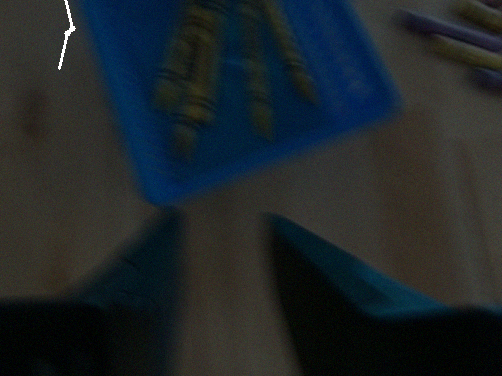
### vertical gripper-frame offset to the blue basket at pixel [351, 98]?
2.0 cm up

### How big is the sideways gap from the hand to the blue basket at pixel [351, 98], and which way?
6.3 cm to the right

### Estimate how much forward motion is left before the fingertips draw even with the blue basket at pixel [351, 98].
Approximately 8.8 cm

